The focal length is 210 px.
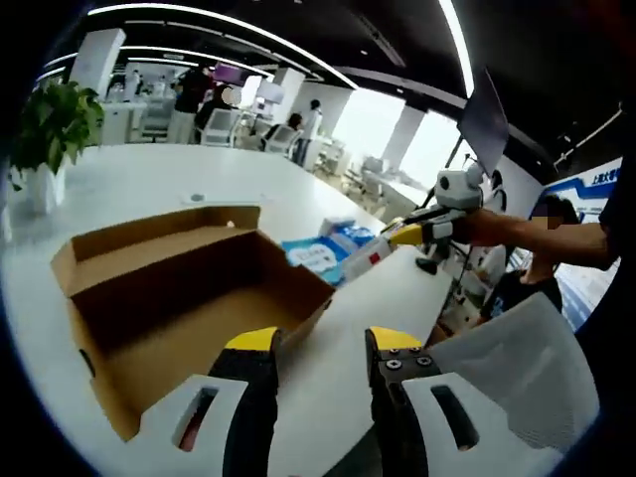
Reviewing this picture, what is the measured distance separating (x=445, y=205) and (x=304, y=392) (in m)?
0.35

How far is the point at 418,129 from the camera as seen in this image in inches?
157.64

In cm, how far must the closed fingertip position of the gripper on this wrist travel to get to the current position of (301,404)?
16.8

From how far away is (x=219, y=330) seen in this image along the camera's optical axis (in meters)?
0.23

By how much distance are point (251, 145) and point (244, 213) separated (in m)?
3.35

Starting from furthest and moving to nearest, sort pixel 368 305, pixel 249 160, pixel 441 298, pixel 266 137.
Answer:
1. pixel 266 137
2. pixel 249 160
3. pixel 441 298
4. pixel 368 305

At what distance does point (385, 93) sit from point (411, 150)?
170.0 cm

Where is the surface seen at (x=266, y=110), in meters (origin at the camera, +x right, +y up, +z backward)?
(-1.107, 2.382, -3.346)

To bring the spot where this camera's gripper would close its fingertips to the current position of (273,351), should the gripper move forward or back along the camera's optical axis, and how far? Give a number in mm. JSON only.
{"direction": "back", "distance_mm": 42}

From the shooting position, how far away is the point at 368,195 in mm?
3856

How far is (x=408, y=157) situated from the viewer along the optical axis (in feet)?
13.83

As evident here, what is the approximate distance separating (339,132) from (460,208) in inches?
216.48

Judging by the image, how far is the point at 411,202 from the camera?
6.959ft

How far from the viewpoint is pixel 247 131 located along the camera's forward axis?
3.55 meters

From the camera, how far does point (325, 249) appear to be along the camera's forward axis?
1.482 feet

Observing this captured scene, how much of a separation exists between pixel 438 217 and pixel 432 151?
4.62m

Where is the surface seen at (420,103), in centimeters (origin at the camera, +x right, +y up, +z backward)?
(222.1, 310.9, -382.1)

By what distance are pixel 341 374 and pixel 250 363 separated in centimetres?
23.5

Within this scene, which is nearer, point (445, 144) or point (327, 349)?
point (327, 349)

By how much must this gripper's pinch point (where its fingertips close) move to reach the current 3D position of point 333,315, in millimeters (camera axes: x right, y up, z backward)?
(16, -85, -223)

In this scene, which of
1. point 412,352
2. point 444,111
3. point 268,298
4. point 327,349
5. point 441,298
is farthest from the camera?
point 444,111

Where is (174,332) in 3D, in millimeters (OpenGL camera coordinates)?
(-189, -119, -193)

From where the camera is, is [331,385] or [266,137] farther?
[266,137]

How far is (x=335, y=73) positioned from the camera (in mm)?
4075

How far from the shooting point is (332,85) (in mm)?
4948

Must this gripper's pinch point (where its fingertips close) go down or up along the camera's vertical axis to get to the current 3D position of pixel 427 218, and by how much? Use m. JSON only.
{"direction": "up", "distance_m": 0.083}

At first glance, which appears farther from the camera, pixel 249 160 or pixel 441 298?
pixel 249 160
